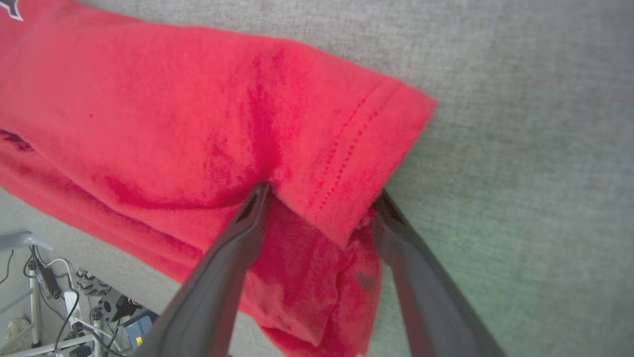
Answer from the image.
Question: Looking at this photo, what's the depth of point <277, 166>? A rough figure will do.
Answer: about 10 centimeters

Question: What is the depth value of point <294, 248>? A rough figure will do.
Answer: about 11 centimeters

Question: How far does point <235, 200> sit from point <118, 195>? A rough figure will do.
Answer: about 7 centimeters

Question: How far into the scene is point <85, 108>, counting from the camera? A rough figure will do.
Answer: about 12 centimeters

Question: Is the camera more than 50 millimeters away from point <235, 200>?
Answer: yes

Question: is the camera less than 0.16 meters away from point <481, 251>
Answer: yes

